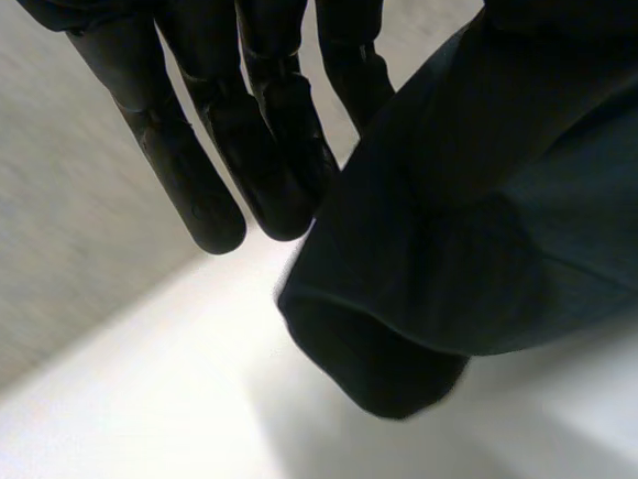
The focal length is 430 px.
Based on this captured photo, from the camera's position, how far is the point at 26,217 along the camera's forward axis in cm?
53.1

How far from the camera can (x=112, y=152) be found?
1.831 ft

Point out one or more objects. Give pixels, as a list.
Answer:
- cloth [496,220]

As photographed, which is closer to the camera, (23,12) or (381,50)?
(23,12)

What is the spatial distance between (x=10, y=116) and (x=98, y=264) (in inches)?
7.84

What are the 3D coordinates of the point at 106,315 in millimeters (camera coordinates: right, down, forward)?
(-284, 101, 580)

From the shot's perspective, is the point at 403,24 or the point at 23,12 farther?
the point at 403,24

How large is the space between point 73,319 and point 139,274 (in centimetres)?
9.8

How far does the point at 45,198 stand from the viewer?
536 millimetres

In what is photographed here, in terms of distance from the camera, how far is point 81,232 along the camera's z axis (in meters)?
0.557

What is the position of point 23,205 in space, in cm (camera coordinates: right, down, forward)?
(-35.6, -4.1, 52.8)

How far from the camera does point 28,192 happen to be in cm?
52.8

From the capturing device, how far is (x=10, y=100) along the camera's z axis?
20.00 inches

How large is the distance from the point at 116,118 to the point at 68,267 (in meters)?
0.199

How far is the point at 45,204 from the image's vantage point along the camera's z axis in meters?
0.537

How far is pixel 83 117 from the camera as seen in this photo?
21.23 inches

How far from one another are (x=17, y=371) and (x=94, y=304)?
119 mm
